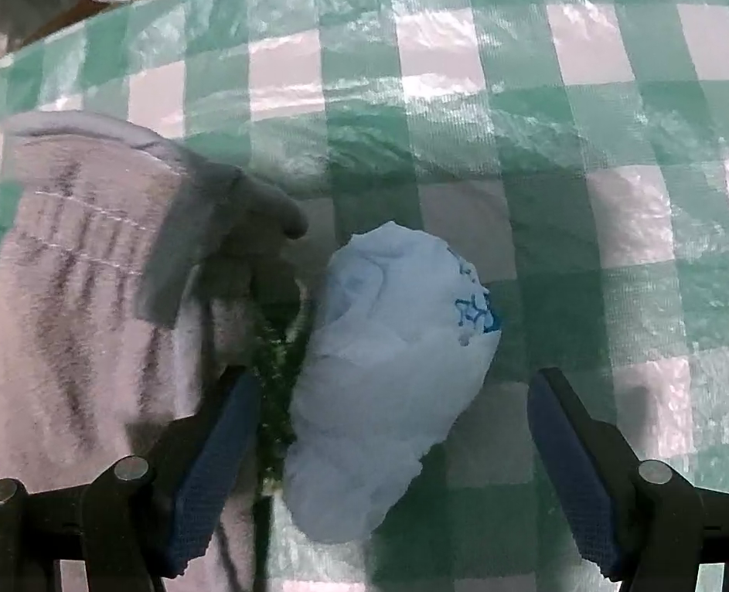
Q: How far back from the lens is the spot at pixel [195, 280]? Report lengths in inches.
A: approx. 4.2 in
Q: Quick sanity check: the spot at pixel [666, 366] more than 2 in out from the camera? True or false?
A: true
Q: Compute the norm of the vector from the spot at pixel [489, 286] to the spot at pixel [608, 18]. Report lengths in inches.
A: approx. 4.7 in
